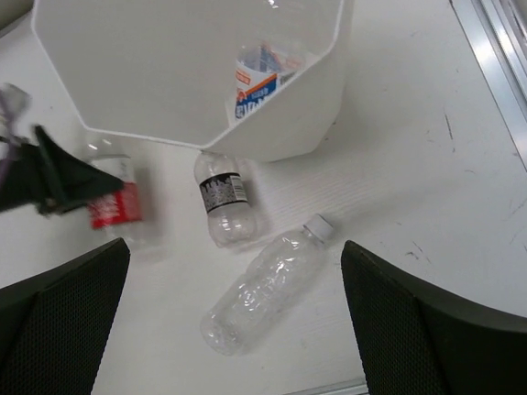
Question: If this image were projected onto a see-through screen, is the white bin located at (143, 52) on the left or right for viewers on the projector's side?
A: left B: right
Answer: A

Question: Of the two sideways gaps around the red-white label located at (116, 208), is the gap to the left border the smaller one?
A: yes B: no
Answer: A

